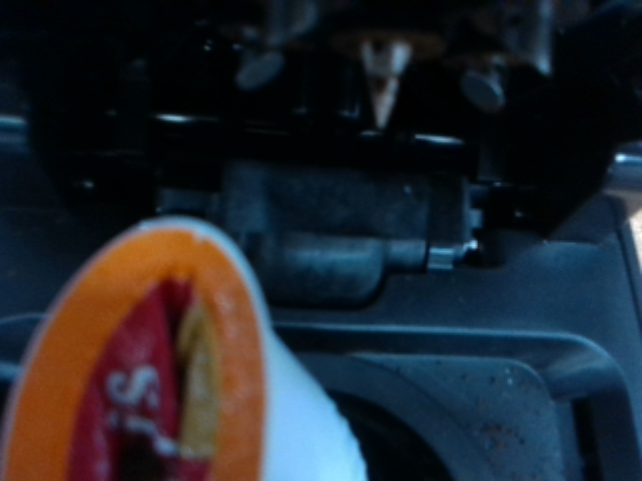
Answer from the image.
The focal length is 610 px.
Question: What distance is pixel <57, 115> from the camera at (cm)? Round it. Return JSON.
Answer: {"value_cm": 9}

Question: Give the depth of pixel <344, 373> relative to the camera. Answer in cm. Round it. Return JSON.
Answer: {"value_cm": 10}

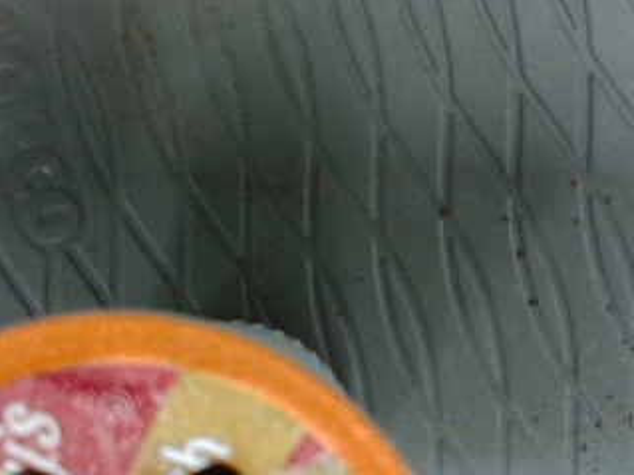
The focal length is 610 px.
Question: What distance is pixel <120, 239> from the camera at (cm)? Round it. Return JSON.
Answer: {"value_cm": 9}

Question: Give the depth of pixel <479, 283> relative to the camera. Answer in cm. Round it. Return JSON.
Answer: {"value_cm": 9}

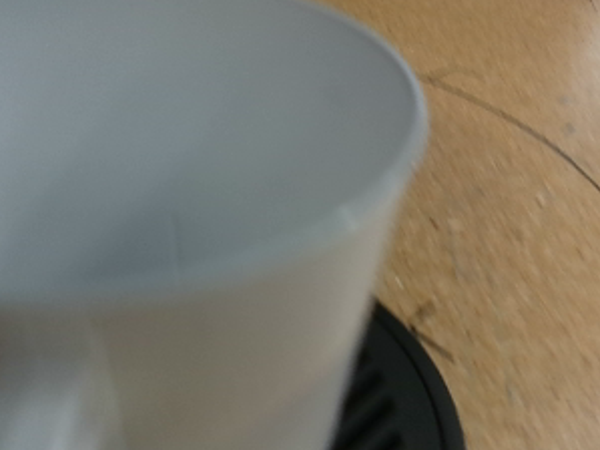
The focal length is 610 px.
Question: What distance is pixel <590, 390> from the camera at (cm)? Round it. Return JSON.
Answer: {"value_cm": 18}

Question: Give the depth of pixel <422, 230> relative to the camera. Answer in cm. Round it. Return JSON.
Answer: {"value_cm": 23}

